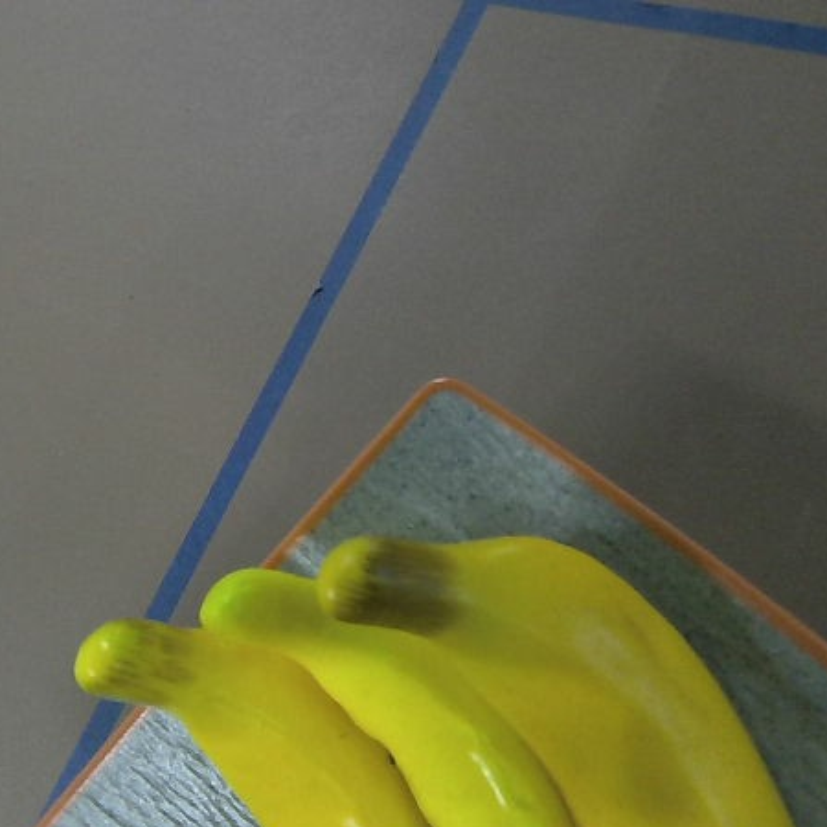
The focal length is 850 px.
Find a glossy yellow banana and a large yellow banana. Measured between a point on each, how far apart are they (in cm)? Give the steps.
Glossy yellow banana: pixel (491, 804), depth ≈ 16.6 cm
Large yellow banana: pixel (324, 791), depth ≈ 17.9 cm
Offset across the image ≈ 3.2 cm
Depth offset = 17.9 - 16.6 = 1.3 cm
Total distance = √(offset across the image² + depth offset²) = √(3.2² + 1.3²) = 3.5 cm
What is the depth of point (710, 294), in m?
0.274
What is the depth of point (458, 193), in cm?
31.7
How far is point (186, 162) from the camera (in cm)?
37.1
